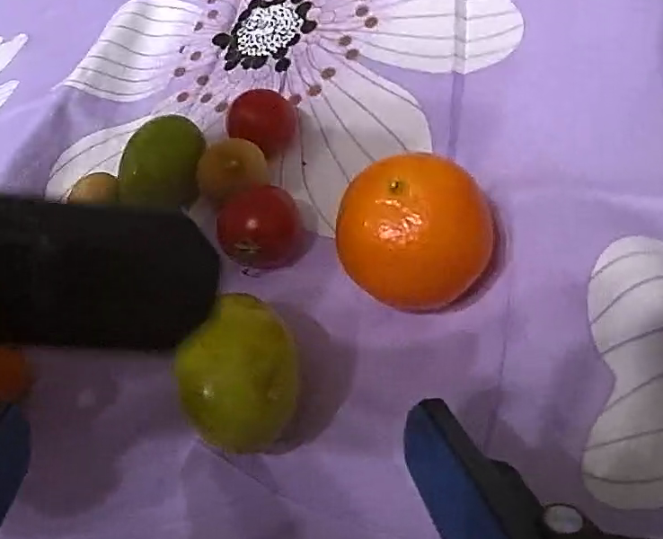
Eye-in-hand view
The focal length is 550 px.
<question>How far away from the viewer does the green oval fruit seen at (237,374) sit? I need it in centimeters. No need to be exact. Tell me briefly.</question>
<answer>Roughly 13 centimetres.</answer>
<question>Check whether the distance from the camera to the point at (234,86) exceeds 10 centimetres. Return a boolean.</question>
<answer>True</answer>
<question>Let me know the depth of the point at (641,225). I need it in centimeters. No need to be exact. Tell me briefly.</question>
<answer>About 14 centimetres.</answer>
<question>If I'm looking through this camera, how far away is the point at (404,4)? I need it in centimeters. No need to be exact. Tell me briefly.</question>
<answer>Maybe 22 centimetres.</answer>
<question>Distance from the green oval fruit seen at (237,374) to the point at (404,4)? I need it in centimeters. No need to be exact. Tell me briefly.</question>
<answer>Around 18 centimetres.</answer>
<question>Give me the range from the camera to the point at (552,527). I need it in centimeters. No need to be exact. Tell me briefly.</question>
<answer>It's roughly 7 centimetres from the lens.</answer>
<question>Camera-to-point at (202,409) range? I need it in centimeters. No need to be exact. Tell me briefly.</question>
<answer>About 13 centimetres from the camera.</answer>
<question>I need the actual distance from the point at (234,86) to the point at (641,225), not the on-screen one. I need it in centimeters. No need to be exact. Tell me briefly.</question>
<answer>They're about 18 centimetres apart.</answer>
